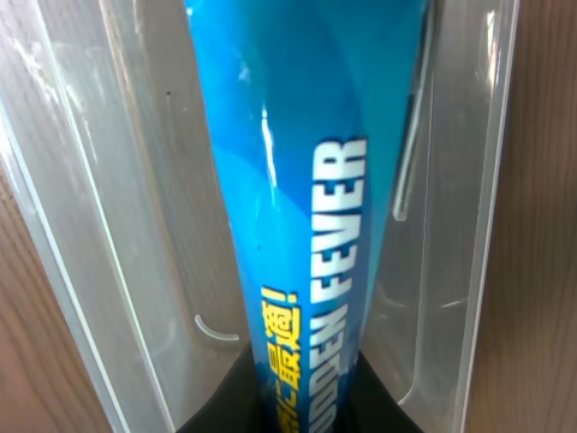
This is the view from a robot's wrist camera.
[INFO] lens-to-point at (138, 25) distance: 172 mm.
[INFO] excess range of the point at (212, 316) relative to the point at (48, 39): 71 mm.
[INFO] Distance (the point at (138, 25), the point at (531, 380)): 377 mm.
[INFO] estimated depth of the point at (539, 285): 274 mm.
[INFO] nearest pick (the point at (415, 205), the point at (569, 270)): The point at (415, 205).
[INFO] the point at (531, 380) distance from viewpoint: 317 mm.
